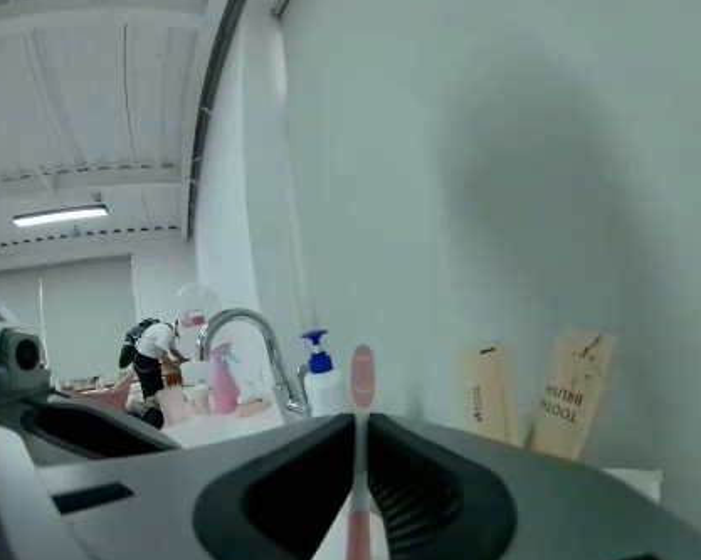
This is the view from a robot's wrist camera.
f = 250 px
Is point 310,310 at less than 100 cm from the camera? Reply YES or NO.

YES

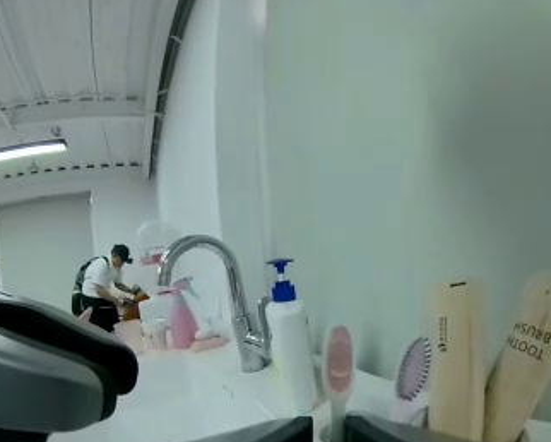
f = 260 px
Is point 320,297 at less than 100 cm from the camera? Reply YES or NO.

YES

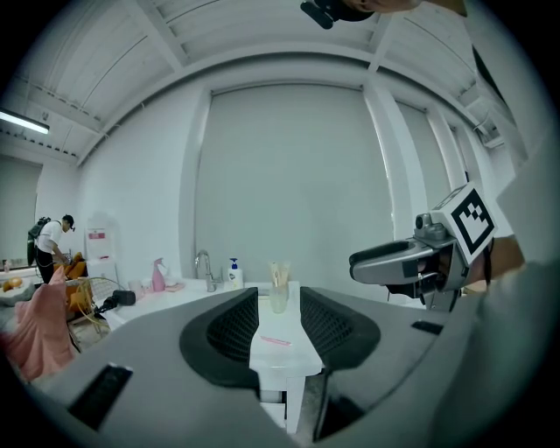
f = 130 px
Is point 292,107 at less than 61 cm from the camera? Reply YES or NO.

NO

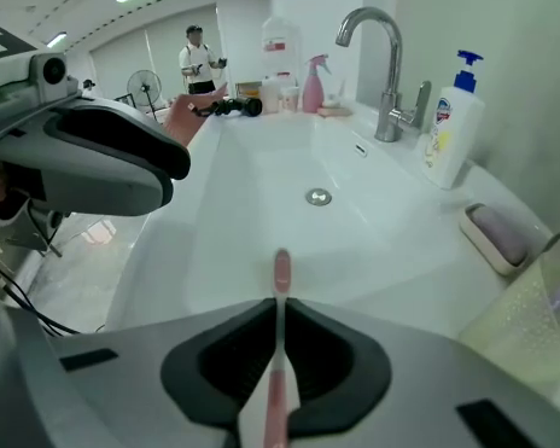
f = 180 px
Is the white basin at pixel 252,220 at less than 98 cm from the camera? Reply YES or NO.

YES

